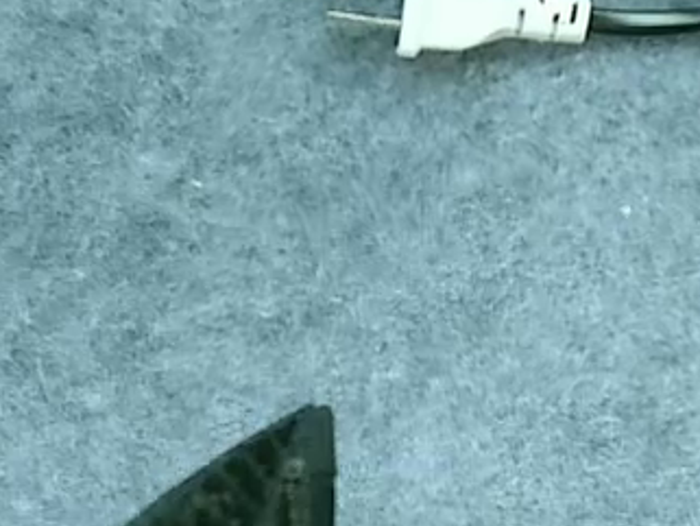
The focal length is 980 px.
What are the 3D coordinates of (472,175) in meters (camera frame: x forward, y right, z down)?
(0.214, 0.027, -0.019)

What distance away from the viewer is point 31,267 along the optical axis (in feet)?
0.741

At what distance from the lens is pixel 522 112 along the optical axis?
0.209 meters

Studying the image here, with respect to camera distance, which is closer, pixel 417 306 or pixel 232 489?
pixel 232 489

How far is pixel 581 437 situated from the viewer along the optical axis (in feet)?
0.755

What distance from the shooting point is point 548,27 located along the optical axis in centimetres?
19.7

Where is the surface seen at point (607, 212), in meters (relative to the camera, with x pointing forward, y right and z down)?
(0.214, 0.057, -0.011)

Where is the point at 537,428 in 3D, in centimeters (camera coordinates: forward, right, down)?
(23.0, 4.4, 3.9)

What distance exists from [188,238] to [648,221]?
0.336ft

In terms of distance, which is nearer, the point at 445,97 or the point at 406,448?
the point at 445,97

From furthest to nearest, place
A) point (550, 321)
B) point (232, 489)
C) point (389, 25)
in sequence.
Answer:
point (550, 321), point (389, 25), point (232, 489)

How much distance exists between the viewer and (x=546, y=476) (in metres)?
0.233

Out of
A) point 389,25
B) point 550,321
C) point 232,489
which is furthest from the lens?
point 550,321

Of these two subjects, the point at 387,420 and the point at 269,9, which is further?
the point at 387,420

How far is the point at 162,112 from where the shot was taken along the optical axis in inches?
8.43

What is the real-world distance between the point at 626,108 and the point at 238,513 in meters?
0.138

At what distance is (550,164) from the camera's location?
212 mm

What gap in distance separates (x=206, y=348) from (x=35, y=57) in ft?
0.240

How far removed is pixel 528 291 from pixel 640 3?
0.067m

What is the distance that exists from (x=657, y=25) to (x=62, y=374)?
15.4cm

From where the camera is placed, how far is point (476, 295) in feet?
0.727

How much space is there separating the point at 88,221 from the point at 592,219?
0.367 feet

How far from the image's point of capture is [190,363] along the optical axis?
231 millimetres
